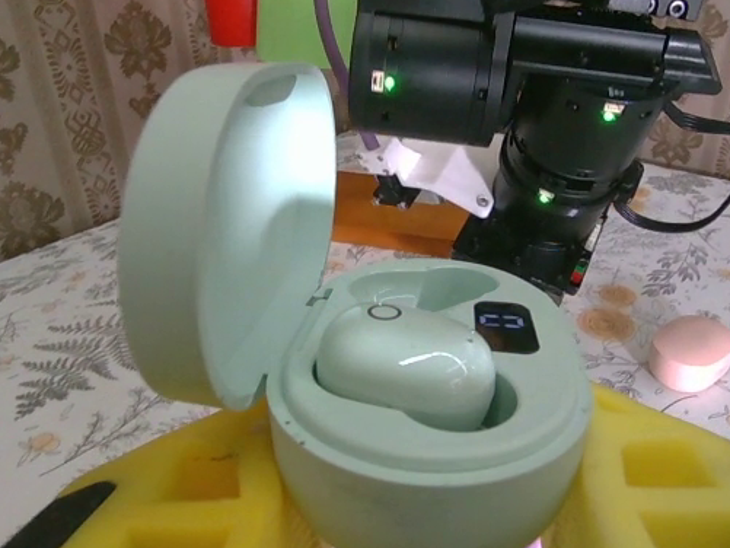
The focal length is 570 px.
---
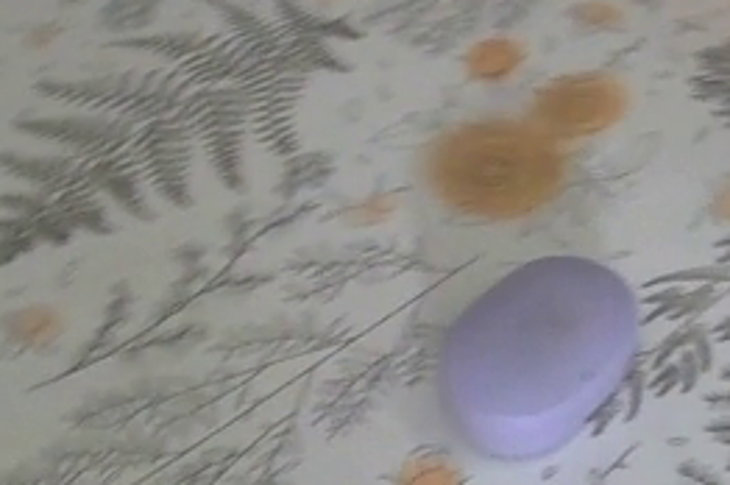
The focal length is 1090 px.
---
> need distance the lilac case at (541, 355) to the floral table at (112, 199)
approx. 16.5 centimeters
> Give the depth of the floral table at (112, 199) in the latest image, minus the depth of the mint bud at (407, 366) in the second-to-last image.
29.8 centimeters
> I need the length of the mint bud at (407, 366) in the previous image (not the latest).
approx. 2.0 centimeters
